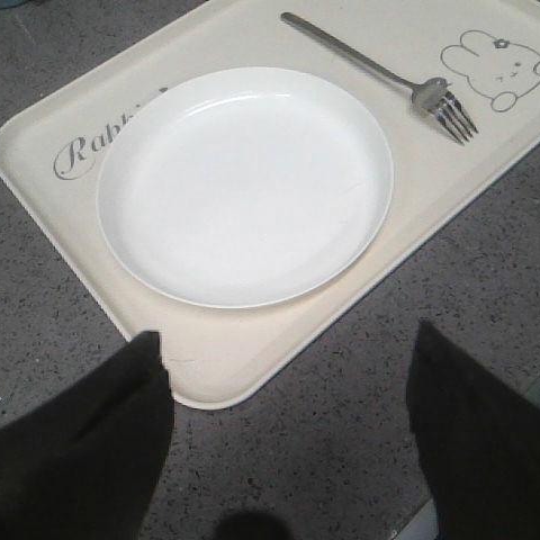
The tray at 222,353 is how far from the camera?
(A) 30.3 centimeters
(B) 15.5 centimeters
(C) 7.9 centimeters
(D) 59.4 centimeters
A
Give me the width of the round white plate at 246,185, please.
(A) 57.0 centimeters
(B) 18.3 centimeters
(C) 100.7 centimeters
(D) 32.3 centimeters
B
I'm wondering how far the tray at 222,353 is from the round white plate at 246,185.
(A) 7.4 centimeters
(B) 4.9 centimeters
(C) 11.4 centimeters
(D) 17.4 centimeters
C
